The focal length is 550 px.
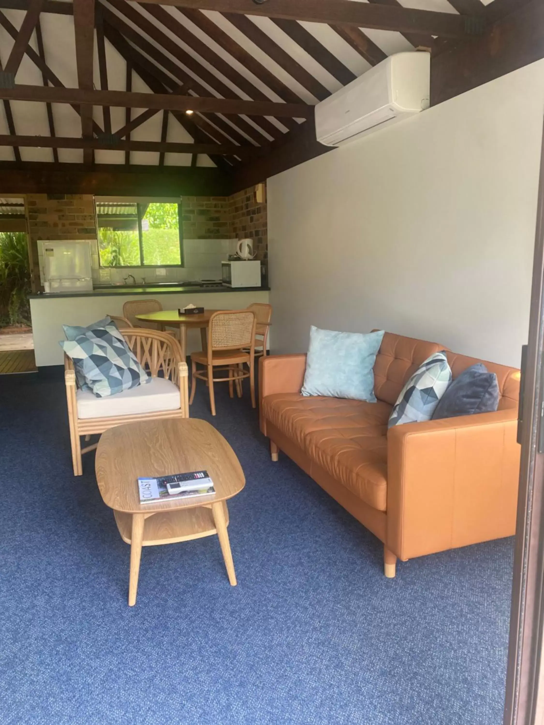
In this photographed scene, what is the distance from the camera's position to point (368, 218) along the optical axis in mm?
4293

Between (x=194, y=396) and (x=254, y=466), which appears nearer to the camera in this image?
(x=254, y=466)

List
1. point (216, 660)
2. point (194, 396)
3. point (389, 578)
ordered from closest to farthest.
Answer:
point (216, 660) < point (389, 578) < point (194, 396)

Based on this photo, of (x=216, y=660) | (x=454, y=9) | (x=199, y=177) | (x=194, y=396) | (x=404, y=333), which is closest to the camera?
(x=216, y=660)

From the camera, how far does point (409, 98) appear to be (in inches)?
135

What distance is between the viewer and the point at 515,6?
2.76 m

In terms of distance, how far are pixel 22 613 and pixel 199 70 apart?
5.37m

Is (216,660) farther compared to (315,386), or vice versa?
(315,386)

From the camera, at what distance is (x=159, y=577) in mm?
2326

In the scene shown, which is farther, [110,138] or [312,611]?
[110,138]

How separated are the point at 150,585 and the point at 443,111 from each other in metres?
3.07

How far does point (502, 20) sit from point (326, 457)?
2429 millimetres

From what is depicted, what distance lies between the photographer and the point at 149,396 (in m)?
3.38

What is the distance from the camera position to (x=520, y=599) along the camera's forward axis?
871 millimetres

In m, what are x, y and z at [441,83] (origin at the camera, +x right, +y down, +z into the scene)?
(1.03, -1.70, 3.33)

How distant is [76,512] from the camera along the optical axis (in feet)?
9.56

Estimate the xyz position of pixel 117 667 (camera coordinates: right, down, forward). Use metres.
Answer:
(-0.51, 1.02, 1.82)

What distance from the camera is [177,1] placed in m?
2.83

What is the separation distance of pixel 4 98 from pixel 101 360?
8.47 feet

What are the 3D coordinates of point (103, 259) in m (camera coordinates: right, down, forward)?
(-2.60, -1.59, 8.42)

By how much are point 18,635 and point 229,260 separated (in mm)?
5408

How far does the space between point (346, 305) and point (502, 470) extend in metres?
2.73

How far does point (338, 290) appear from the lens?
491 centimetres
